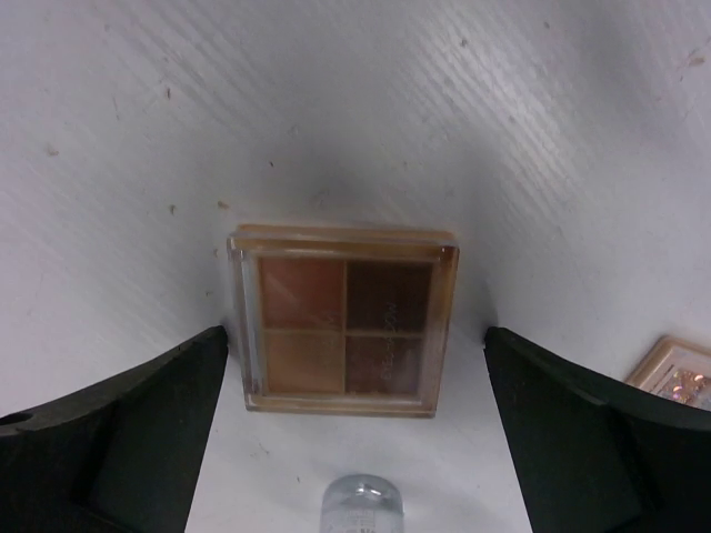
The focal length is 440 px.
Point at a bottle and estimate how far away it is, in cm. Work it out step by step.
Location: (361, 504)
Edge pixels: (322, 503), (401, 503)
Apparent size = 401 − 322 = 79 px
Actual size ≈ 3.3 cm
Depth = focal length × actual size ÷ apparent size = 440 × 3.3 ÷ 79 = 18.4 cm
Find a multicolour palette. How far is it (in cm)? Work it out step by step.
Location: (344, 308)
Edge pixels: (240, 317), (447, 325)
Apparent size = √((447 − 240)² + (325 − 317)²) = 207 px
Actual size ≈ 6.7 cm
Depth = focal length × actual size ÷ apparent size = 440 × 6.7 ÷ 207 = 14.2 cm
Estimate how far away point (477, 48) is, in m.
0.106
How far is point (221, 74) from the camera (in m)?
0.110
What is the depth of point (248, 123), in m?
0.115
